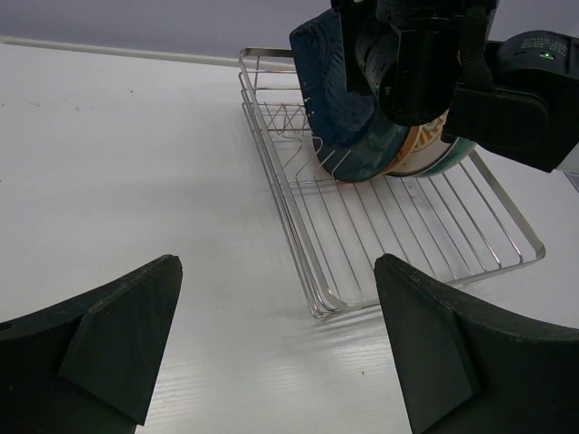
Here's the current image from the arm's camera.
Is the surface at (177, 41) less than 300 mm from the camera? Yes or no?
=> no
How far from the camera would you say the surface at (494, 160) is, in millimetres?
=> 692 mm
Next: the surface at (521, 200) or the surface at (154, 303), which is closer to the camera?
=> the surface at (154, 303)
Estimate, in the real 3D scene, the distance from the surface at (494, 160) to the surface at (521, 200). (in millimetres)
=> 96 mm
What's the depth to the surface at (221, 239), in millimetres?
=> 451 mm
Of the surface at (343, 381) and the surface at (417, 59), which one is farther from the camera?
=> the surface at (343, 381)
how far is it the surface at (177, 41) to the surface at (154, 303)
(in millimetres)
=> 642 mm
